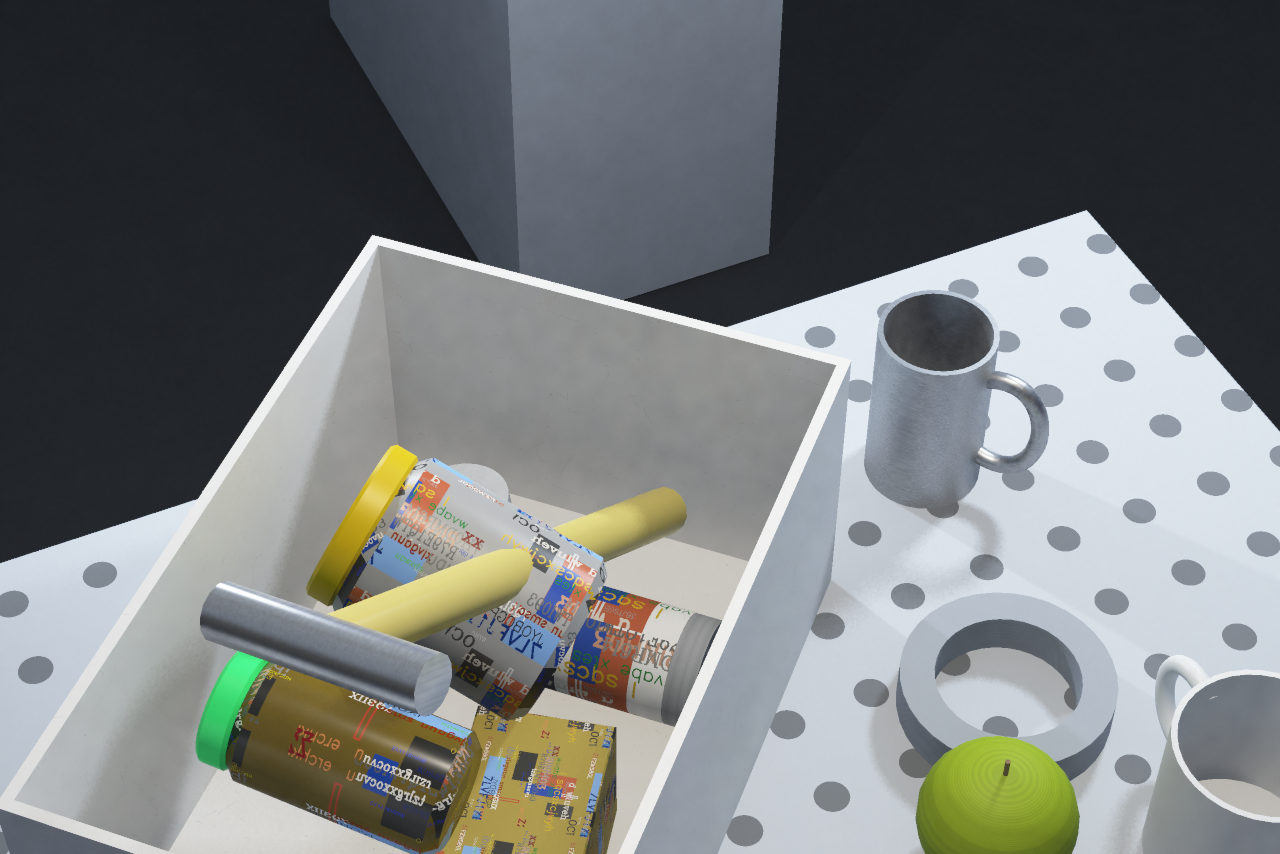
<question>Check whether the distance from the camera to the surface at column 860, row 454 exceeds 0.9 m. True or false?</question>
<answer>true</answer>
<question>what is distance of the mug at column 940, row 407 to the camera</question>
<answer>Approximately 1.3 m.</answer>
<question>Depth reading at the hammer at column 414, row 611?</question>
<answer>1.1 m.</answer>
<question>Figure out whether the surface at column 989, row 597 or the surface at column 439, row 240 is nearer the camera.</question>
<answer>The surface at column 989, row 597 is closer.</answer>
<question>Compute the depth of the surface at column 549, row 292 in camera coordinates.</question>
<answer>The depth is 1.3 m.</answer>
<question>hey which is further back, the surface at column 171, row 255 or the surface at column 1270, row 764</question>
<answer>The surface at column 171, row 255 is more distant.</answer>
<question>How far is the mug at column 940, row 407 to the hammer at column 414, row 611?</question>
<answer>Somewhere around 0.4 m.</answer>
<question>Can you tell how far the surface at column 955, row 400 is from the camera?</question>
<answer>Looks like 1.3 m.</answer>
